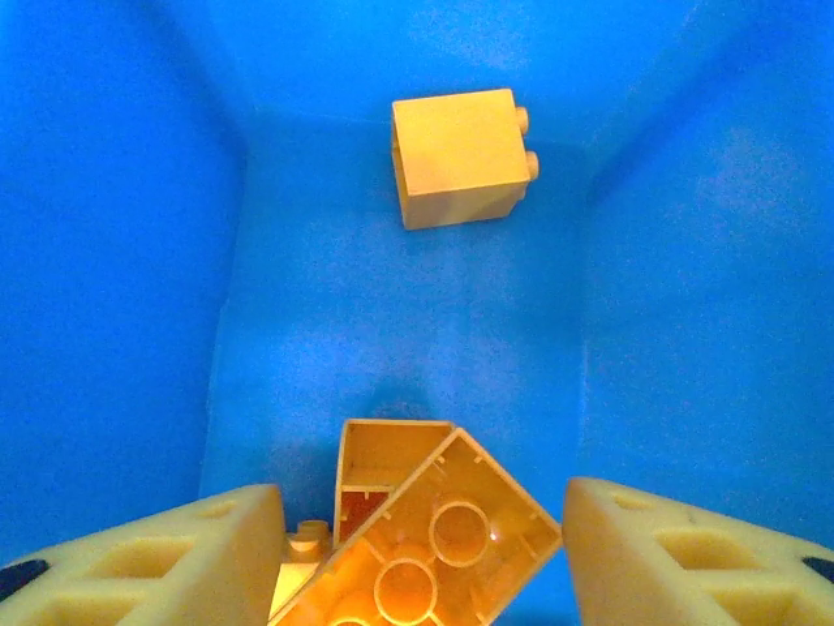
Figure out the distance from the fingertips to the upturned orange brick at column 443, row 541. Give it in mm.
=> 16 mm
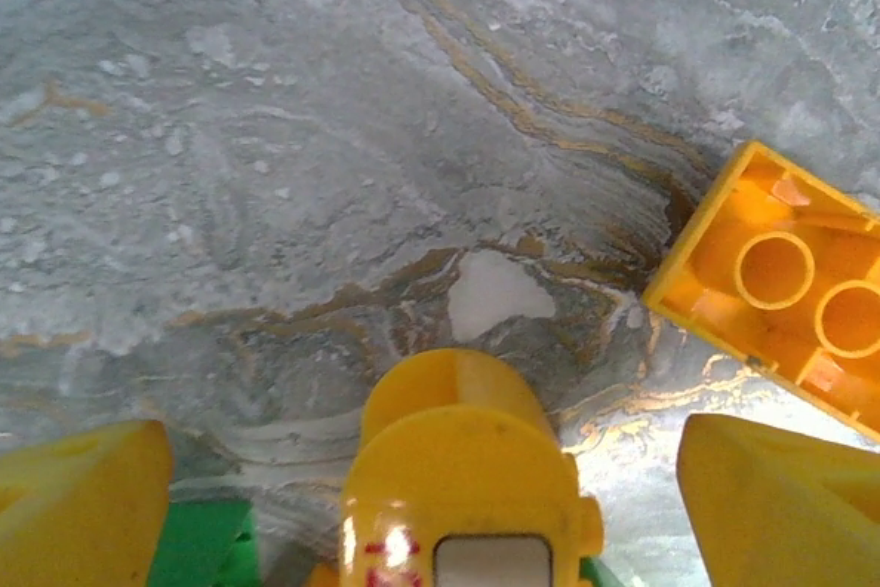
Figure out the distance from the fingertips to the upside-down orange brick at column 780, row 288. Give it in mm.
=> 66 mm
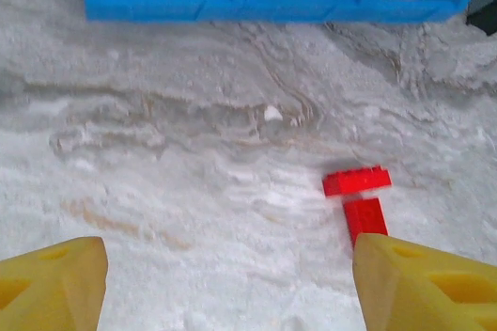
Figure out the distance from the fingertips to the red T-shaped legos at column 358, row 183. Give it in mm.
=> 319 mm
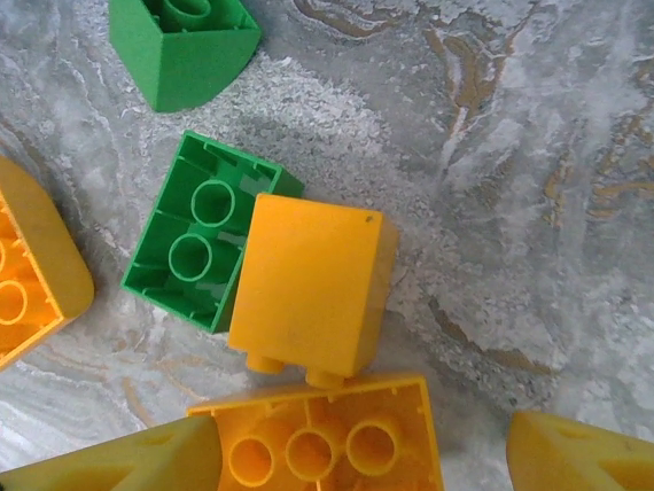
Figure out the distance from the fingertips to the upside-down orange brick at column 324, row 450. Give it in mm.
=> 29 mm
